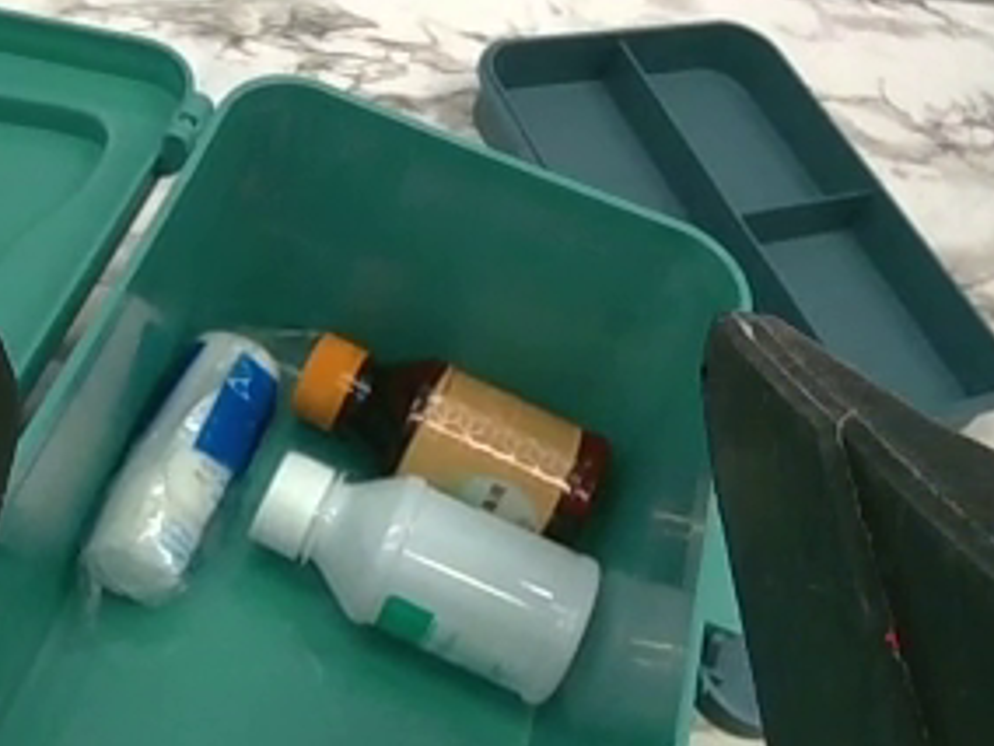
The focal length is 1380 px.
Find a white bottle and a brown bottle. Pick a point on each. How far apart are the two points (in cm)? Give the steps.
White bottle: at (428, 569), depth ≈ 38.8 cm
Brown bottle: at (435, 422), depth ≈ 42.2 cm
Gap across the image ≈ 3.6 cm
Depth gap = 42.2 - 38.8 = 3.4 cm
Straight-line distance = √(gap across the image² + depth gap²) = √(3.6² + 3.4²) = 5.0 cm
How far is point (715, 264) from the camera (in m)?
0.389
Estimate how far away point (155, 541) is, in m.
0.383
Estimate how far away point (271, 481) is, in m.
0.401
